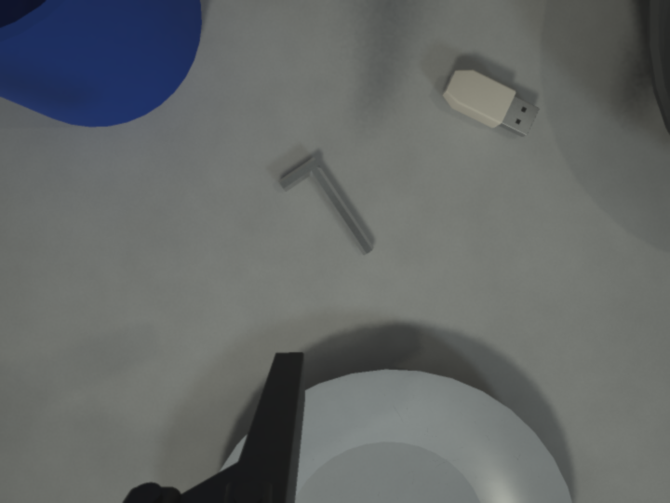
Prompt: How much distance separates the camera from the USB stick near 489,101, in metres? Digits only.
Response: 0.189

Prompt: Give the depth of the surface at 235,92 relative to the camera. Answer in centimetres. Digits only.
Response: 19.5

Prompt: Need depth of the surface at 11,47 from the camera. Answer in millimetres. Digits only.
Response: 118

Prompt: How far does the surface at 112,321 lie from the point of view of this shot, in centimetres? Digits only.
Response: 19.7

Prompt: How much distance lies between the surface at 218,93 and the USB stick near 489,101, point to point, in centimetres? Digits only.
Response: 10.9

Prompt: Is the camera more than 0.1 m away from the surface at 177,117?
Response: Yes.

